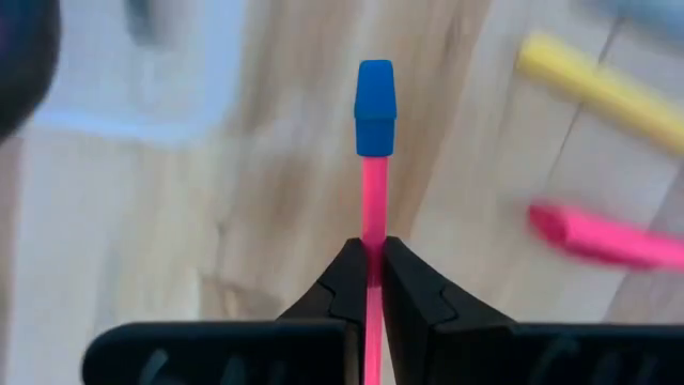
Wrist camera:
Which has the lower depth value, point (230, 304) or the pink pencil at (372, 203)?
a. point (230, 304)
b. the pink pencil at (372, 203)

b

